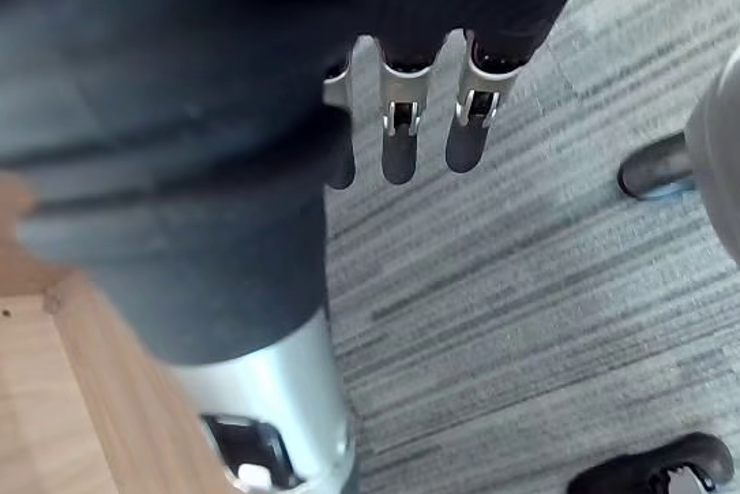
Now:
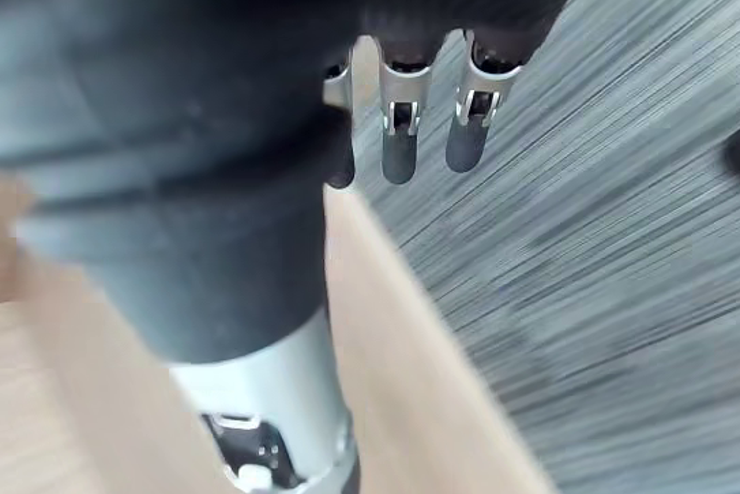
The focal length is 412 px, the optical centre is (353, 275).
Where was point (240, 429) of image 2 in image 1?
on the gripper
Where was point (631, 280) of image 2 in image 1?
[443, 367]
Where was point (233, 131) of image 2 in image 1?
on the gripper
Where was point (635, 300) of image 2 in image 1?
[444, 387]
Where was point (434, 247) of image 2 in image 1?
hidden
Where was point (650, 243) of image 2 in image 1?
[461, 337]
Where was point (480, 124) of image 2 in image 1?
on the gripper
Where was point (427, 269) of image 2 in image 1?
hidden
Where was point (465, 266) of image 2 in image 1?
hidden
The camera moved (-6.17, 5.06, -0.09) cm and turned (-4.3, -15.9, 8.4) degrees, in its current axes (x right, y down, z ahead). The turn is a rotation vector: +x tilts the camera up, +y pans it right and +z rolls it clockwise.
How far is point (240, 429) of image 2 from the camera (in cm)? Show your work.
Same point in image 1: it moves with the camera, so can't triangulate
Depth by eye ≈ 7.0 cm
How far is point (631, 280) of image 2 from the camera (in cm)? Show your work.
Same point in image 1: (443, 367)
Lens distortion: small
With the camera's turn undone = (443, 367) rotated by (4.3, 15.9, -8.4) degrees = (584, 319)
Disparity in x = 584 - 631 = -47 px
Pixels from centre = 584 - 353 = 231 px
Depth = (focal length × move right - pixels from centre × move ahead) / disparity = (412 × (-6.17) - 231 × (-0.09)) / (-47) = (-2542.04 - (-20.79)) / (-47) = -2521.25 / (-47) = 53.6 cm
